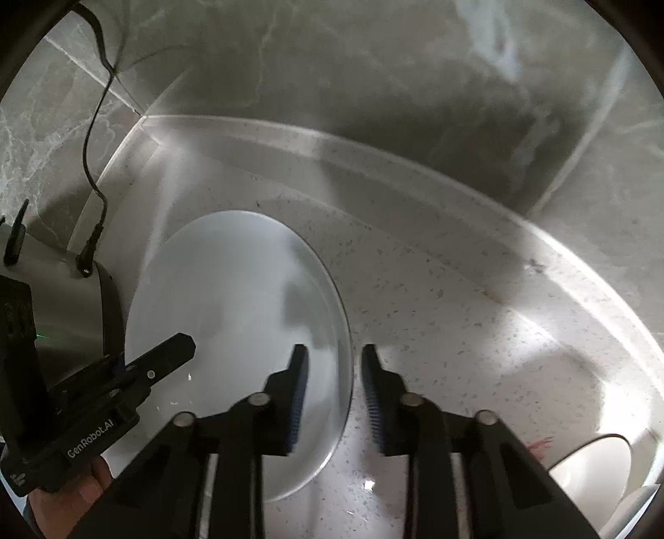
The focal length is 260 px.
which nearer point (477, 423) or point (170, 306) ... Point (477, 423)
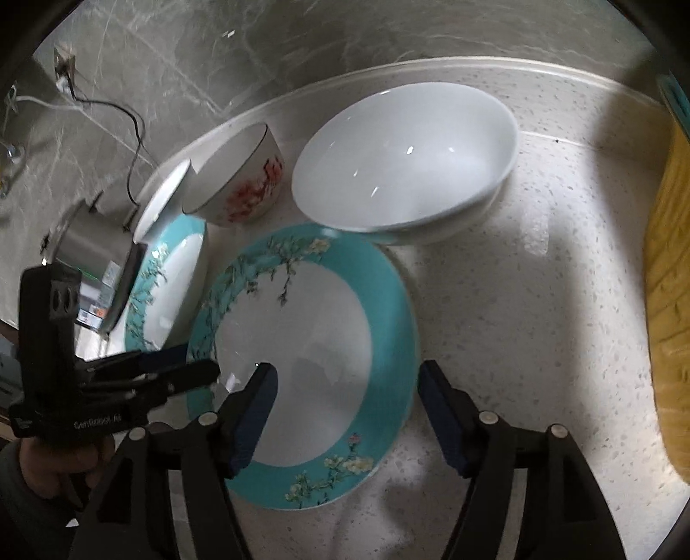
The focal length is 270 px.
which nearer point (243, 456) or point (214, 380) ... Point (243, 456)
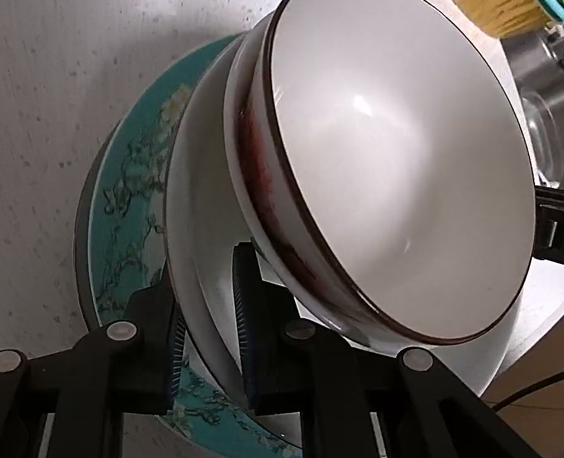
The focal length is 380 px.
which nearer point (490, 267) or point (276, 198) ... Point (276, 198)
